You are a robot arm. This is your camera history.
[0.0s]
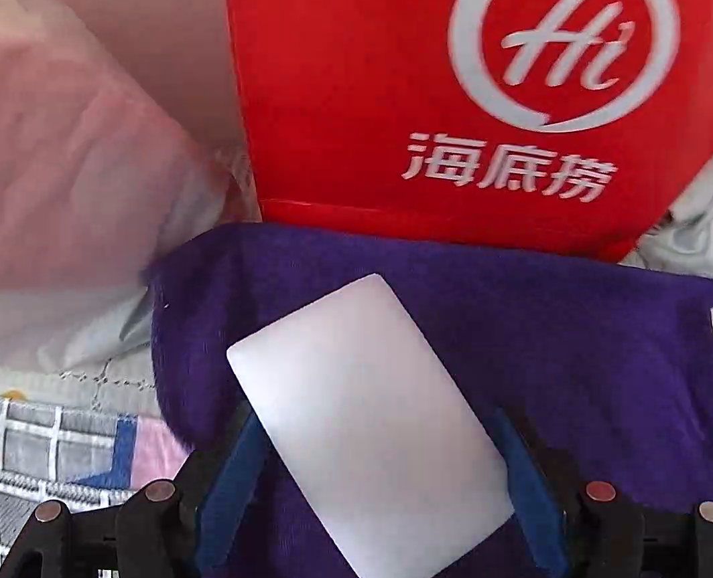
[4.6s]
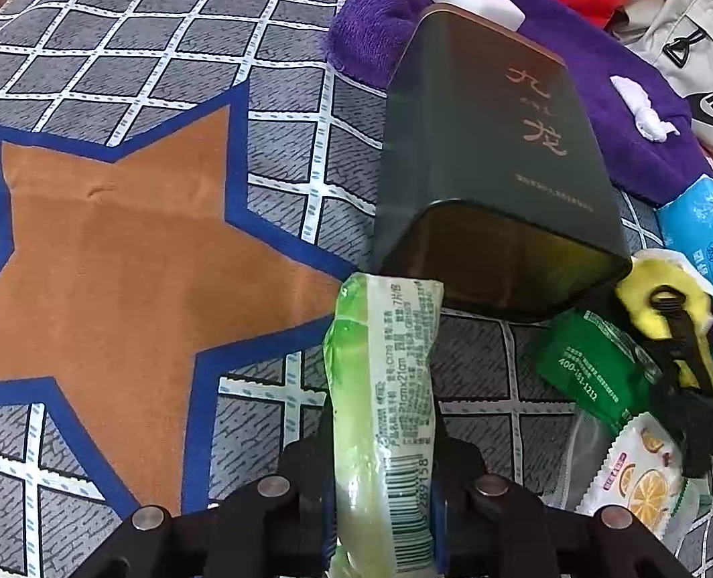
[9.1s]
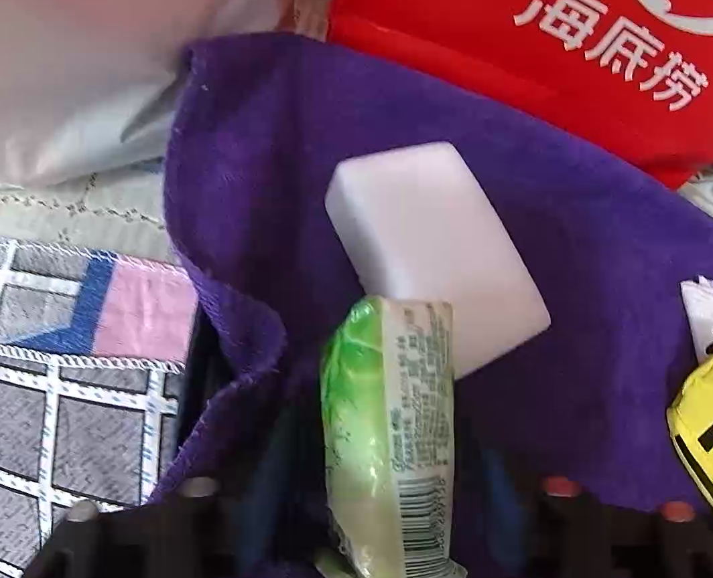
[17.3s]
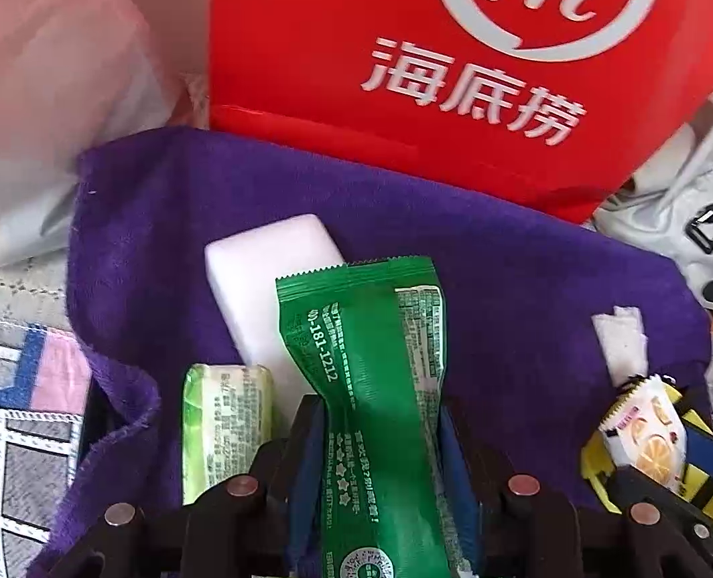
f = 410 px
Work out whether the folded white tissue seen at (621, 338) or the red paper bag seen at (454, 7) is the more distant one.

The folded white tissue

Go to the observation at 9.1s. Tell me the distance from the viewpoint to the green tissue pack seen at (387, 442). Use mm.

About 83 millimetres

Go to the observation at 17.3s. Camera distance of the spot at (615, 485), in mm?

About 132 millimetres

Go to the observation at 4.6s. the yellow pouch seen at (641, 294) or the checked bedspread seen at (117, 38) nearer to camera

The yellow pouch

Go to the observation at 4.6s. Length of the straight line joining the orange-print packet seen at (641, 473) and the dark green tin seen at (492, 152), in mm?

About 142 millimetres

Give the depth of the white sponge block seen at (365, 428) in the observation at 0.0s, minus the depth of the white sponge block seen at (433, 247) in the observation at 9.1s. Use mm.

-27 millimetres

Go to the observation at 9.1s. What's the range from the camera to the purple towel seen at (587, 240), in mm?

About 185 millimetres

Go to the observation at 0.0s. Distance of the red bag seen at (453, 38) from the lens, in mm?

About 112 millimetres

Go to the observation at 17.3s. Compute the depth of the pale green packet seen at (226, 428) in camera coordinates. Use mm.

About 102 millimetres

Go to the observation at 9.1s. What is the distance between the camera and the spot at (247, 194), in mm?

About 118 millimetres

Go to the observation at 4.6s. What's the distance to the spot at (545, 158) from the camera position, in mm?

About 117 millimetres

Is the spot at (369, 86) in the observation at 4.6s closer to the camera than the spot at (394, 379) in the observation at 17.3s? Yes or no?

No

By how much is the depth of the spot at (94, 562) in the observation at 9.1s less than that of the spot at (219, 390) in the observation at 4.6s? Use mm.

69 millimetres

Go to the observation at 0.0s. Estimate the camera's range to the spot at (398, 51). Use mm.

About 118 millimetres

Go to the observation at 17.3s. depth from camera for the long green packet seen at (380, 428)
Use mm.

About 109 millimetres

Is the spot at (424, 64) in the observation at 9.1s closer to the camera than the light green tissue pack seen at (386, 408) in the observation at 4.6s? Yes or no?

No

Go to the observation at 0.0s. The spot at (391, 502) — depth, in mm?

About 96 millimetres

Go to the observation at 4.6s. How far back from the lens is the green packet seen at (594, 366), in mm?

About 145 millimetres

